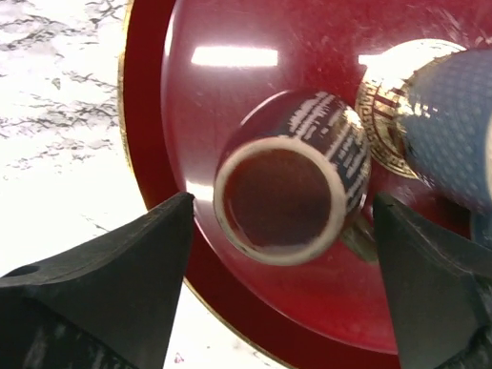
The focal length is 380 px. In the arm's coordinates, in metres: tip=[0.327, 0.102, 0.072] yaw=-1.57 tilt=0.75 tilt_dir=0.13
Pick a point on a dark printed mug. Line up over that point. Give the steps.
Dark printed mug: at (290, 194)
Going straight down, the gripper lands at: (281, 202)
Offset right in the picture ≈ 0.008 m
Offset up in the picture ≈ 0.012 m
Picture right, in the arm's axes = (cos(yaw), sin(yaw)) = (cos(-1.57), sin(-1.57)) = (0.001, -1.000)
Picture up, in the arm's axes = (-sin(yaw), cos(yaw)) = (1.000, 0.001)
Move = offset right * picture right + offset up * picture up = 0.008 * (0.001, -1.000) + 0.012 * (1.000, 0.001) = (0.012, -0.008) m
Goal = tip + move = (0.327, 0.102) + (0.012, -0.008) = (0.339, 0.094) m
Length of the move = sqrt(0.012^2 + (-0.008)^2) = 0.014 m
Lined up to begin with (within 0.02 m)? 0.014 < 0.02, so yes
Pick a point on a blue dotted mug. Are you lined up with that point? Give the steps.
Blue dotted mug: at (485, 136)
Going straight down, the gripper lands at: (281, 202)
Offset right in the picture ≈ 0.063 m
Offset up in the picture ≈ 0.030 m
Picture right, in the arm's axes = (cos(yaw), sin(yaw)) = (cos(-1.57), sin(-1.57)) = (0.001, -1.000)
Picture up, in the arm's axes = (-sin(yaw), cos(yaw)) = (1.000, 0.001)
Move = offset right * picture right + offset up * picture up = 0.063 * (0.001, -1.000) + 0.030 * (1.000, 0.001) = (0.030, -0.063) m
Goal = tip + move = (0.327, 0.102) + (0.030, -0.063) = (0.357, 0.039) m
Length of the move = sqrt(0.030^2 + (-0.063)^2) = 0.070 m
Lined up (within 0.02 m)? 0.070 >= 0.02, so no
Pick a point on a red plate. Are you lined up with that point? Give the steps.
Red plate: at (276, 8)
Going straight down, the gripper lands at: (281, 202)
Offset right in the picture ≈ -0.010 m
Offset up in the picture ≈ 0.087 m
Picture right, in the arm's axes = (cos(yaw), sin(yaw)) = (cos(-1.57), sin(-1.57)) = (0.001, -1.000)
Picture up, in the arm's axes = (-sin(yaw), cos(yaw)) = (1.000, 0.001)
Move = offset right * picture right + offset up * picture up = -0.010 * (0.001, -1.000) + 0.087 * (1.000, 0.001) = (0.087, 0.010) m
Goal = tip + move = (0.327, 0.102) + (0.087, 0.010) = (0.414, 0.112) m
Length of the move = sqrt(0.087^2 + 0.010^2) = 0.088 m
Lined up (within 0.02 m)? 0.088 >= 0.02, so no
